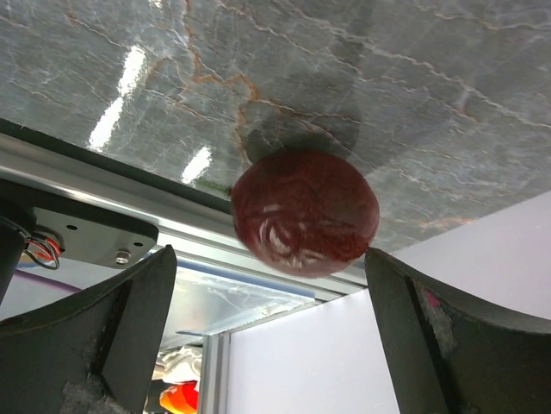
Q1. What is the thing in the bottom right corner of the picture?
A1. A dark gripper finger

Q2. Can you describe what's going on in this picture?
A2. A camera looks down past two dark gripper fingers at a round, dark red, wrinkled object that looks like a fruit. Behind it is a shiny grey marble-patterned surface with white and rusty veins, bordered by a metal rail. A white panel is at the lower right, and a bright orange item shows near the bottom left.

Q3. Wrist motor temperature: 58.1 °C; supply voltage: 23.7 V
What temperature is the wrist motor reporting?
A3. 58.1 °C

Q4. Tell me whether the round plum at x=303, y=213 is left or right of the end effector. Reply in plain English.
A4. Right, that's it.

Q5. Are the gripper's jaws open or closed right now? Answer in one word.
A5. Open

